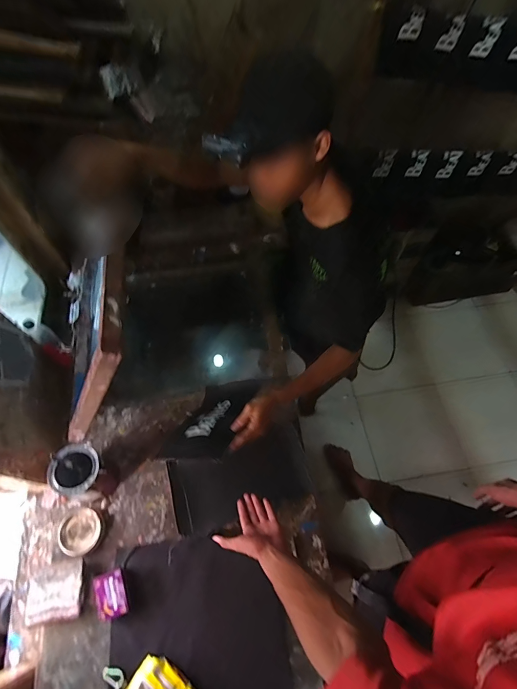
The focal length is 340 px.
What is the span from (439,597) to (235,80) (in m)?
1.40

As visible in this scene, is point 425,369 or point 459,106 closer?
point 459,106

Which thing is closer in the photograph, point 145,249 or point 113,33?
point 113,33

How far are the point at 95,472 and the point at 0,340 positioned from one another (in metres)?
0.39

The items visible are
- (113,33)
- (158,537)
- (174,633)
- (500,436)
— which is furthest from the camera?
(500,436)

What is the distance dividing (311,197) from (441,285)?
1.32m

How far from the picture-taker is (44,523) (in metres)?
0.94

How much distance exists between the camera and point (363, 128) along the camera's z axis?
4.123ft

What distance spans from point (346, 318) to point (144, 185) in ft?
2.67

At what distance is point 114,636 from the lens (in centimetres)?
68.8

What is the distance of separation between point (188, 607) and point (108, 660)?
0.18m

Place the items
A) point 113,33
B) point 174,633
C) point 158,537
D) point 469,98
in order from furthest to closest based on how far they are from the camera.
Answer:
point 469,98 > point 113,33 > point 158,537 > point 174,633

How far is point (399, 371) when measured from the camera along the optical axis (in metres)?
1.65

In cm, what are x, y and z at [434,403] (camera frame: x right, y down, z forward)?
(84.4, 28.8, 161.7)

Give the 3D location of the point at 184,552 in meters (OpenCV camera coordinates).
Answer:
(-0.177, 0.496, 0.781)

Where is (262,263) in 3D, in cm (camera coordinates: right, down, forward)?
(1.4, -28.6, 125.2)

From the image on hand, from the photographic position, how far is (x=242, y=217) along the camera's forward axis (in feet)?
4.06

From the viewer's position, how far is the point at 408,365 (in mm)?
1672

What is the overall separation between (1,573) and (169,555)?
1.59 meters

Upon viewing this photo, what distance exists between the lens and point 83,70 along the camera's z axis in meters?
0.88

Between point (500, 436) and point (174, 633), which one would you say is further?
point (500, 436)

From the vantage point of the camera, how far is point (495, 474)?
143.9 centimetres

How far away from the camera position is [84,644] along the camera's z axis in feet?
2.25
